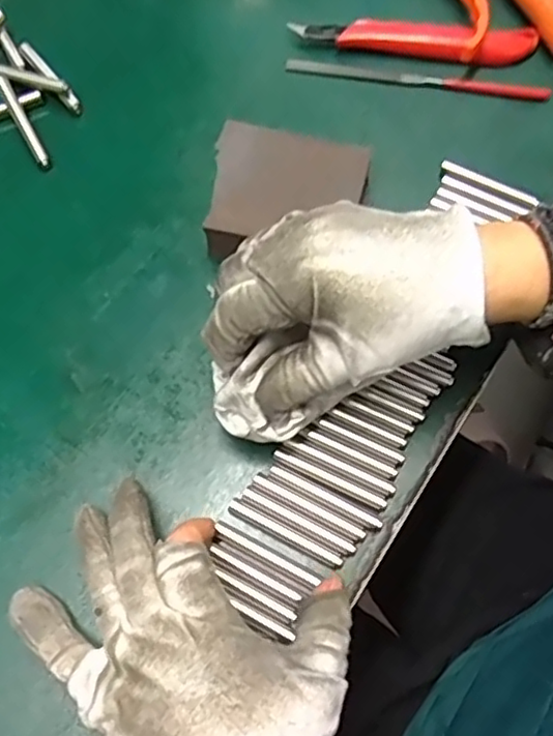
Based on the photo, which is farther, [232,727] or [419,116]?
[419,116]

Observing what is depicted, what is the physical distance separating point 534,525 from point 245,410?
237mm

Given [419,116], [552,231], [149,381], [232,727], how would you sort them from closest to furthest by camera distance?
[232,727]
[552,231]
[149,381]
[419,116]

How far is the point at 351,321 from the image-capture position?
0.258m

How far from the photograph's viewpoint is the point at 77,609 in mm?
298

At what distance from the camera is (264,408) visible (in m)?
0.285

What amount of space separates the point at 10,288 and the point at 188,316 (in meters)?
0.096

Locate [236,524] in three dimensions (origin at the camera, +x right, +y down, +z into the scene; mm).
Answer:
(-18, 73, 307)

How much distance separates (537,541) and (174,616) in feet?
0.844

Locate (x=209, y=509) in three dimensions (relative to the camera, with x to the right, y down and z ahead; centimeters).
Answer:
(-3.1, 6.8, 31.3)

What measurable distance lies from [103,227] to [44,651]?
218 millimetres

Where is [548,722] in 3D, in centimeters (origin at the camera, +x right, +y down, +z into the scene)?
(10.8, 14.1, 24.7)

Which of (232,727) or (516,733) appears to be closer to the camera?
(232,727)

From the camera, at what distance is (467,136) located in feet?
1.260

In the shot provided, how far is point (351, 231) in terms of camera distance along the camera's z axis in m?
0.261

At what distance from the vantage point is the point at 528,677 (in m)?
0.296

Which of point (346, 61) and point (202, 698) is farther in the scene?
point (346, 61)

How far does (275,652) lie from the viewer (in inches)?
9.92

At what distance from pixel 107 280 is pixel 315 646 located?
0.217m

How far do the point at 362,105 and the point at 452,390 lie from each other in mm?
186

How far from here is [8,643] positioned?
29.7 centimetres

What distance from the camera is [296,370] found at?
10.93 inches

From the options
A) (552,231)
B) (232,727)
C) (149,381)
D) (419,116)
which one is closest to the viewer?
(232,727)
